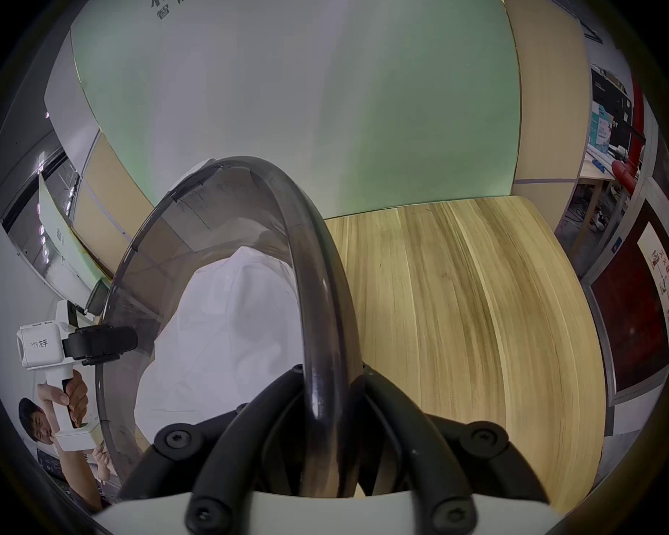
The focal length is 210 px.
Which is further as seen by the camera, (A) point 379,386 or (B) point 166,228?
(B) point 166,228

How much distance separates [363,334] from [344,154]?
0.380 m

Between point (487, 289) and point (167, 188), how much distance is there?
0.884m

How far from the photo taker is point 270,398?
6.3cm

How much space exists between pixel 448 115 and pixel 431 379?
0.502 meters

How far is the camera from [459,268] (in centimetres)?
35.8

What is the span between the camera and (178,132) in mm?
355

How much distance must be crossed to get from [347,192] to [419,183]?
0.604 ft

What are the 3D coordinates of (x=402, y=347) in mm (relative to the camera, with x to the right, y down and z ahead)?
(112, 130, 310)

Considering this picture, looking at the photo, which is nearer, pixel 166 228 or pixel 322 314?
pixel 322 314

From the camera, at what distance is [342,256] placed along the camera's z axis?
47.2 cm

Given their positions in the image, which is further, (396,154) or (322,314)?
(396,154)

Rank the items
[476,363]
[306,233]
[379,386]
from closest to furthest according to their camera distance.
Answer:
[379,386] < [306,233] < [476,363]

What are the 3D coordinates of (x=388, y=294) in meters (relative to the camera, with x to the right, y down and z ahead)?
(0.102, 0.050, 0.377)

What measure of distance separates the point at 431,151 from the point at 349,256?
311mm

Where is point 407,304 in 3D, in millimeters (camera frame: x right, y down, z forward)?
(131, 66, 353)

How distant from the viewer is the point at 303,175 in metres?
0.471

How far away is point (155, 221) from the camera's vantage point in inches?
7.94

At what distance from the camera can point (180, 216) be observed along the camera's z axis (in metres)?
0.208

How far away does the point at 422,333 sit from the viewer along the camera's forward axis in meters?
0.314

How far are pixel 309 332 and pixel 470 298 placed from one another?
1.149 feet

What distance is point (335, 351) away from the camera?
7.2 cm

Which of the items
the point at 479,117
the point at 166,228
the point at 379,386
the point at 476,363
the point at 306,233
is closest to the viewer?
the point at 379,386
